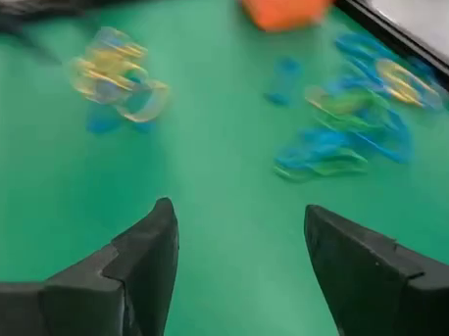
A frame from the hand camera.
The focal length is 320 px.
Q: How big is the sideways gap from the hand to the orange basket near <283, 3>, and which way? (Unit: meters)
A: 0.080 meters to the right.
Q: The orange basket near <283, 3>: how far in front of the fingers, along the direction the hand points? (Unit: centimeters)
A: 36.8 centimeters.
